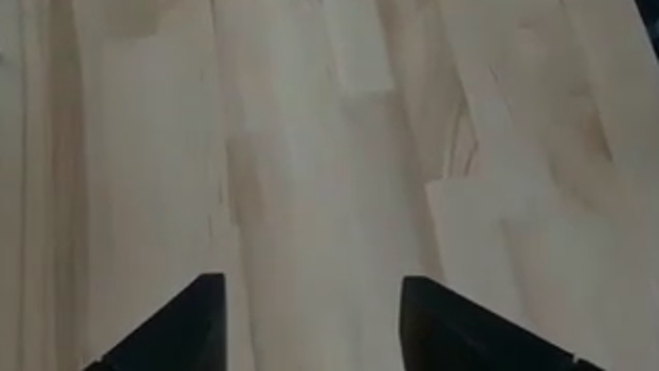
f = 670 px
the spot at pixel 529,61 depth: 21.4 inches
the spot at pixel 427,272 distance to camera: 19.0 inches
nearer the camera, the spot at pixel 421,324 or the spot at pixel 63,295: the spot at pixel 421,324
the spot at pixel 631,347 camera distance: 18.4 inches
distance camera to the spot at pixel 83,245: 18.9 inches
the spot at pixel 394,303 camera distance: 18.6 inches
